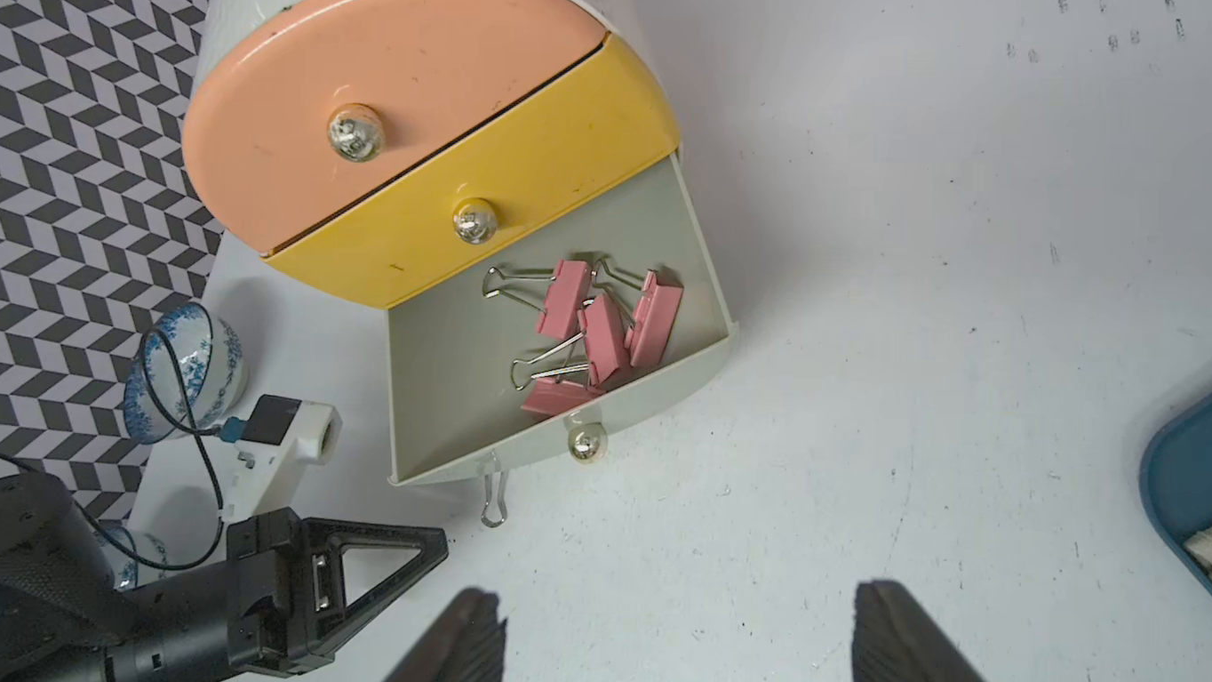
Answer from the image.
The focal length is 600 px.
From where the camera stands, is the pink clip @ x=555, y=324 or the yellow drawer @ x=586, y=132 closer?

The yellow drawer

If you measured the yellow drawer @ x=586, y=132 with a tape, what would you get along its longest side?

22.4 centimeters

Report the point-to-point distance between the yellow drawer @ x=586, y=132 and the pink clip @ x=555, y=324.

13.2 centimeters

